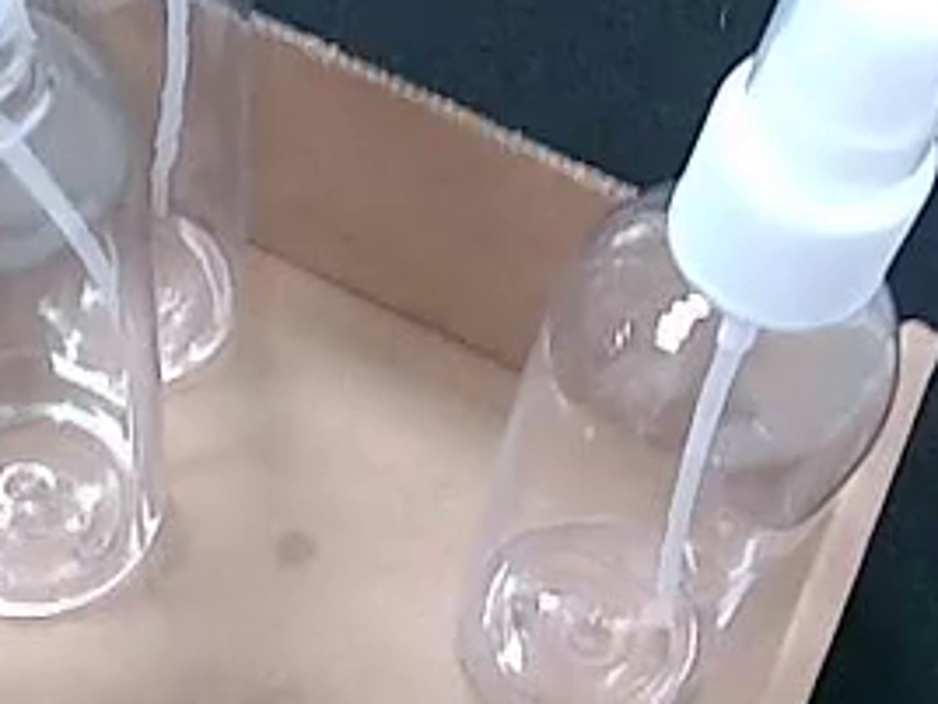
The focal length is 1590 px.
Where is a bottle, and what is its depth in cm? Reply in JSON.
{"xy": [701, 401], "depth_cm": 17.0}
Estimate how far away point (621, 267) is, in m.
0.171
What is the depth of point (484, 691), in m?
0.243
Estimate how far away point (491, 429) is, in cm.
26.5
